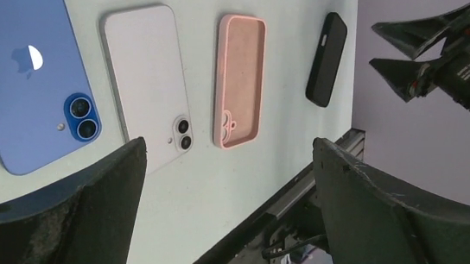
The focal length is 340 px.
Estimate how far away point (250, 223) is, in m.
0.480
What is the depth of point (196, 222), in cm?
38.4
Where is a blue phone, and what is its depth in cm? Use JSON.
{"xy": [14, 60], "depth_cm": 21.0}
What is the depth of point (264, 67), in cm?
43.7
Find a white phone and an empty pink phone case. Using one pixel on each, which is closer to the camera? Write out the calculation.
White phone: at (147, 82), depth ≈ 29.2 cm
Empty pink phone case: at (240, 82), depth ≈ 39.6 cm
Comparison: 29.2 < 39.6
Answer: white phone
